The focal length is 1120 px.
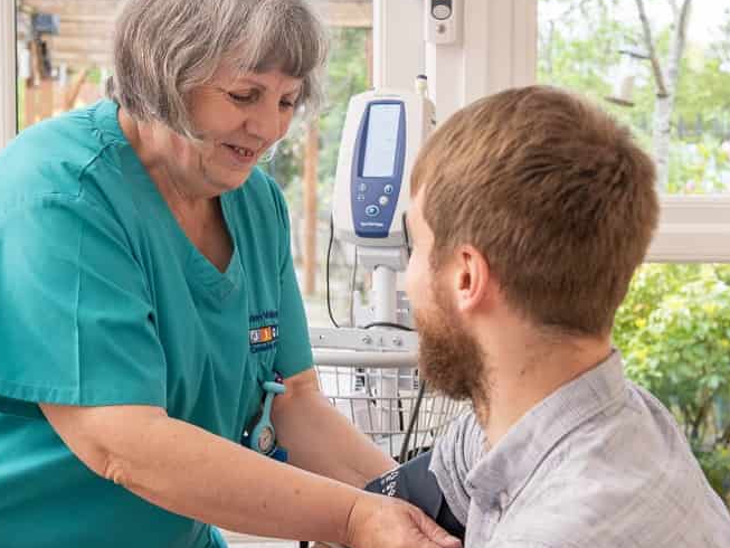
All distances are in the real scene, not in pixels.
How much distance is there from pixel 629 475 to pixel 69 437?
0.57m

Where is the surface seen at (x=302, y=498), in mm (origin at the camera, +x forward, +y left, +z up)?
(1172, 66, -234)

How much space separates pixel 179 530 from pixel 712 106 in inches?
73.5

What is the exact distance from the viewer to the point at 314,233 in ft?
8.98

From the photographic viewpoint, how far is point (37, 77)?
2.65 m

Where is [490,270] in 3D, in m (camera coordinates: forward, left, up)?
(0.99, -0.11, 0.00)

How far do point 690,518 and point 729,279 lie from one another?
6.19ft

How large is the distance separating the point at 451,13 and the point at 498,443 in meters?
1.70

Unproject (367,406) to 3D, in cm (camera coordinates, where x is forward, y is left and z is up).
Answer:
(184, 0, -22)

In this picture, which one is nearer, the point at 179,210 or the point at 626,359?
the point at 179,210

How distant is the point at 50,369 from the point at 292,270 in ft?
1.62

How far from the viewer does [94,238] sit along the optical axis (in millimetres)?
1178

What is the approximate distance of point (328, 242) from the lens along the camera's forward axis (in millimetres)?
2725

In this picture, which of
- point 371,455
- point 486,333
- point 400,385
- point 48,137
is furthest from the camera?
point 400,385

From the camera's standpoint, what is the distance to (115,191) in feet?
4.08

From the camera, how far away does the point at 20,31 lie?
2.63 meters

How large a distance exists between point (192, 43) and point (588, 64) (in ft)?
5.35

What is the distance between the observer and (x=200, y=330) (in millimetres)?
1311

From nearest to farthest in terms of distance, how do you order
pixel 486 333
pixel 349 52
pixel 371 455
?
1. pixel 486 333
2. pixel 371 455
3. pixel 349 52

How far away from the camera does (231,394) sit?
1384 mm

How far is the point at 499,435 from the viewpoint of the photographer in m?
1.04

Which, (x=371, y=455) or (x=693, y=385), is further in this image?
(x=693, y=385)
